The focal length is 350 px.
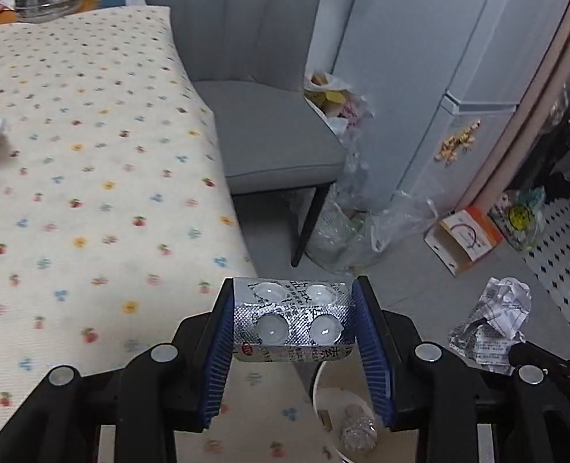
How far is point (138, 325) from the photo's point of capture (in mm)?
157

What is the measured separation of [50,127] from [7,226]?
10.3cm

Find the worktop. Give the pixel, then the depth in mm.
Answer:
[65, 261], 166 mm

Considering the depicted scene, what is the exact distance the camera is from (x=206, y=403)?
7.2cm

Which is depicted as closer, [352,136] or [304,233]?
[304,233]

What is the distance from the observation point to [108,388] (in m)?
0.073

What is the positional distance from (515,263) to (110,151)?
162.0 centimetres

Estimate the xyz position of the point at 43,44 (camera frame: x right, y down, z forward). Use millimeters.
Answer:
(-305, -223, 318)

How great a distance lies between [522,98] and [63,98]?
1.321m

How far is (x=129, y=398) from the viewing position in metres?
0.064

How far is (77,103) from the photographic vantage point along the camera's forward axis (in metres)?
0.255

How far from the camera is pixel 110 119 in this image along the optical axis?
0.816 feet

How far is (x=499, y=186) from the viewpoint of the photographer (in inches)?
48.83

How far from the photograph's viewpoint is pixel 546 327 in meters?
1.141

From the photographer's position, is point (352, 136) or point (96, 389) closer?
point (96, 389)

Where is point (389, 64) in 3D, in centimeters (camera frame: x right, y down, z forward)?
(32.9, -52.0, 98.3)

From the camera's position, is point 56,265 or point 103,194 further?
point 103,194

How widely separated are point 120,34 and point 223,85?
0.561 metres
